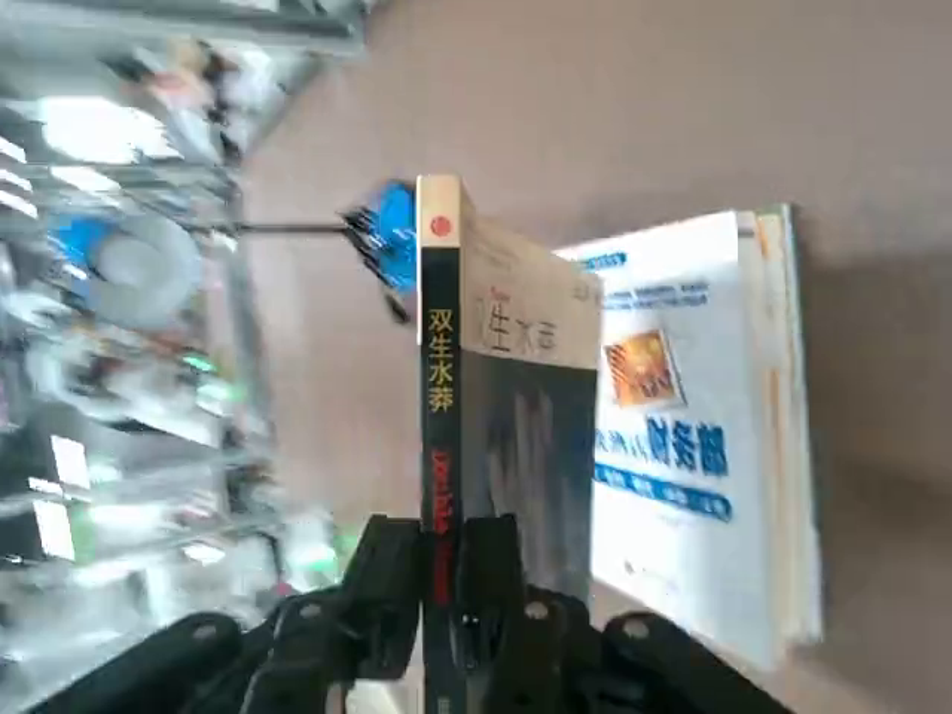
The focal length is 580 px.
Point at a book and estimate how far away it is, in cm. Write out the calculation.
Pixel: (702, 491)
Edge pixels: (673, 223), (719, 647)
Apparent span = √((719 − 673)² + (647 − 223)²) = 426 px
Actual span ≈ 24.2 cm
Depth = focal length × actual span ÷ apparent span = 580 × 24.2 ÷ 426 = 32.9 cm
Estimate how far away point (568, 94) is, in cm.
43.1
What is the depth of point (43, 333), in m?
2.80
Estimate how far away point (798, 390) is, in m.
0.30
